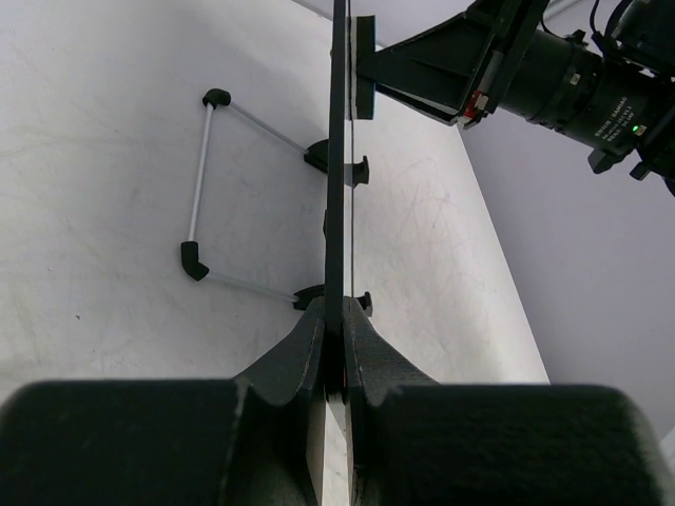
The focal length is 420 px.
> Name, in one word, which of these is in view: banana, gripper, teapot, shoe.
Gripper
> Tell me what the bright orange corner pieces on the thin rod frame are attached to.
The corner pieces on the thin rod frame are black, not orange, and they join pale rods.
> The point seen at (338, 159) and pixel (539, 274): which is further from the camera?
Pixel (539, 274)
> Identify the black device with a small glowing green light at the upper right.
It appears to be a robot arm's end, with a gripper attached.
